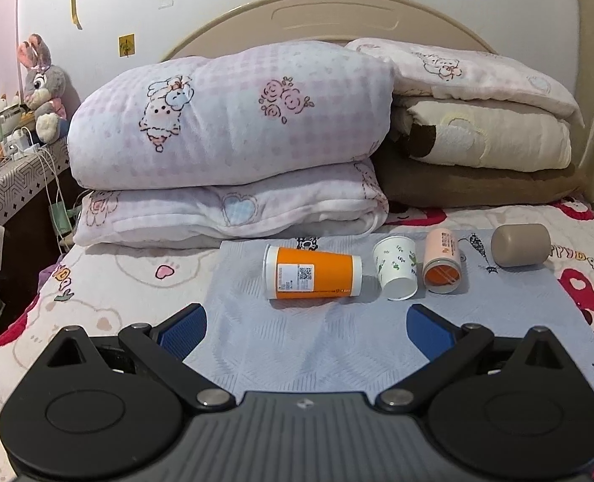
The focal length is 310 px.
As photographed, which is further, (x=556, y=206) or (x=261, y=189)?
(x=556, y=206)

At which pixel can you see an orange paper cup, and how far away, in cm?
[314,277], 42.3 cm

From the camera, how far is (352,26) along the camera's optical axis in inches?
31.84

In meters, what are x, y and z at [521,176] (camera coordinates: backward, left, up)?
(-0.628, -0.566, 0.159)

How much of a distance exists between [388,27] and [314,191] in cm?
69.9

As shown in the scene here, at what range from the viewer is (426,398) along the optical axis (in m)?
0.06

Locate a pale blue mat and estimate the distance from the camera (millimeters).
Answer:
[299,348], 389 millimeters

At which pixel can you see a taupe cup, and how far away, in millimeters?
[520, 245], 435 millimeters

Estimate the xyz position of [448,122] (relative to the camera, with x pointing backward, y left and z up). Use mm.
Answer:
(-562, -314, 245)

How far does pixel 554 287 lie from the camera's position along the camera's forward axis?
0.41m

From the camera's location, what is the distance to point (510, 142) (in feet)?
1.86

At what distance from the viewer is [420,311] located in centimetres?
12.8

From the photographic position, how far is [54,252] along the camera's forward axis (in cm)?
101.1

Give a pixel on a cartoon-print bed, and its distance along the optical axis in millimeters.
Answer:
(102,293), 498 millimeters

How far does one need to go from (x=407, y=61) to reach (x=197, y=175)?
0.48 m

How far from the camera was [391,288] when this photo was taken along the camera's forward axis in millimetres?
433

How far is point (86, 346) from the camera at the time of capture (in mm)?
74

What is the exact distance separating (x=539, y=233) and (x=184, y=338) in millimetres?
570

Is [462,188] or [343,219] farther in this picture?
[462,188]

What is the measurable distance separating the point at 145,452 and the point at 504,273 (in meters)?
0.58

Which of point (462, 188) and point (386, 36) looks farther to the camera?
point (386, 36)
